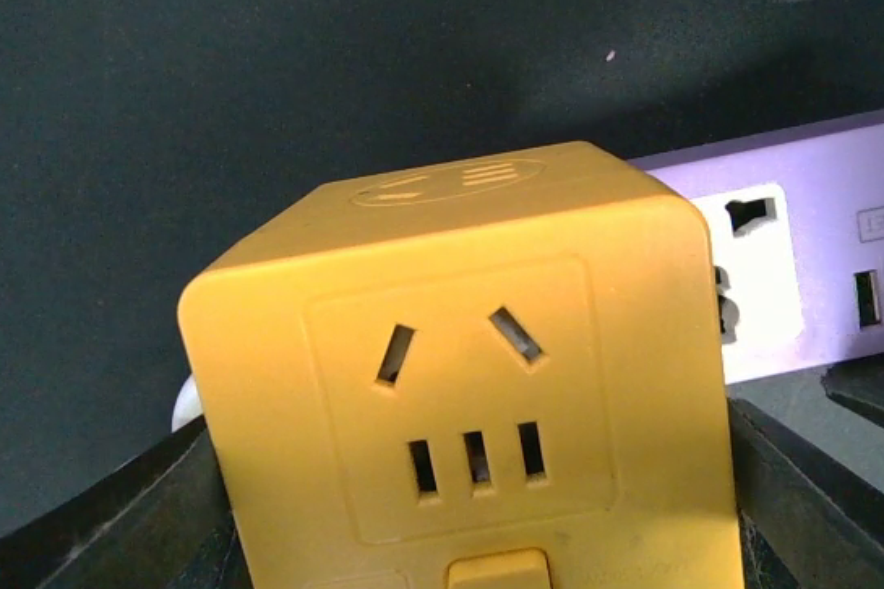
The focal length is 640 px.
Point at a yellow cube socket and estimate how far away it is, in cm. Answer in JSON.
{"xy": [458, 362], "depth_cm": 6.9}
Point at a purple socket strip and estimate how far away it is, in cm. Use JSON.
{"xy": [862, 224], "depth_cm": 13.2}
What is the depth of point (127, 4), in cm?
15.0
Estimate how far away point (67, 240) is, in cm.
15.7
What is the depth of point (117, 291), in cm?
15.9
